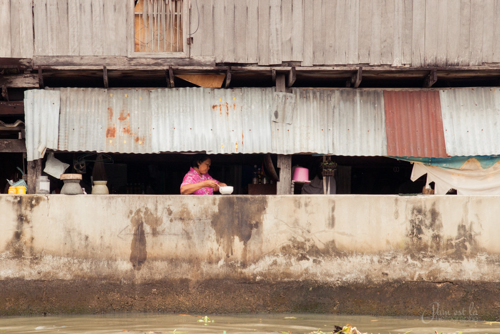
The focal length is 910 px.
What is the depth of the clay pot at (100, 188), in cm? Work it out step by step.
Edge pixels: (91, 191), (108, 190)
Physical span ≈ 26.6 cm
Span in the image = √((108 - 91)² + (191 - 190)²) = 17 px
Depth = focal length · physical span / span in the image = 910 · 26.6 / 17 = 1423.9 cm
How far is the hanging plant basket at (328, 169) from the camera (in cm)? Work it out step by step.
Edge pixels: (320, 166), (337, 166)
Physical span ≈ 27.1 cm
Span in the image = 337 - 320 = 17 px
Depth = focal length · physical span / span in the image = 910 · 27.1 / 17 = 1450.6 cm
